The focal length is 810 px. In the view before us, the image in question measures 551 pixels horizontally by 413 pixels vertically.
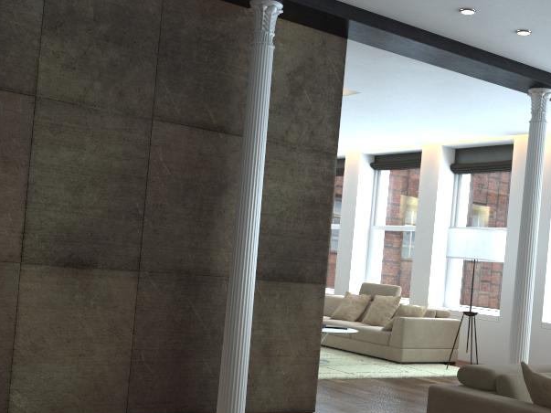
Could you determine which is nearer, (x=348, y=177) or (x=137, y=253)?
(x=137, y=253)

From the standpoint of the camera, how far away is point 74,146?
5.18 metres

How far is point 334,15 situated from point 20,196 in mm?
2449

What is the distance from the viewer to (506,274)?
1027 centimetres

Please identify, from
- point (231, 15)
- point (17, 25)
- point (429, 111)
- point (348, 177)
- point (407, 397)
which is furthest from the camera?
point (348, 177)

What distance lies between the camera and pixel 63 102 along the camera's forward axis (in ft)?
16.9

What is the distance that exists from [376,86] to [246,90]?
2735 millimetres

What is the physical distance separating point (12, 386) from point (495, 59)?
175 inches

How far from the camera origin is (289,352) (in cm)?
604

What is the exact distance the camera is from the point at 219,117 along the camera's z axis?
574 centimetres

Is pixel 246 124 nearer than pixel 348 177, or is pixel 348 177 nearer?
pixel 246 124

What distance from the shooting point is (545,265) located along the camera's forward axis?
32.0 feet

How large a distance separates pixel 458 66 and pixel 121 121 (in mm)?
2944

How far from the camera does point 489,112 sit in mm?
8981

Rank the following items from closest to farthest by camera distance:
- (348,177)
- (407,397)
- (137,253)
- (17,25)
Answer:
(17,25), (137,253), (407,397), (348,177)

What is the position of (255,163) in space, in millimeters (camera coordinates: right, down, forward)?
(-132, -291, 5538)

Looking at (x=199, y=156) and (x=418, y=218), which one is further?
(x=418, y=218)

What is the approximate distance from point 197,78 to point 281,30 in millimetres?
798

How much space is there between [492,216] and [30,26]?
760 cm

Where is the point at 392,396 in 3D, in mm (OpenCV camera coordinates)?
(1069, 1736, 7275)

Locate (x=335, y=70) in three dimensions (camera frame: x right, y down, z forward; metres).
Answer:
(0.47, -1.04, 6.29)

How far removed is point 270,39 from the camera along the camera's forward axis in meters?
5.63

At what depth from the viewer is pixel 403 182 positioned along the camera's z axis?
12733 millimetres
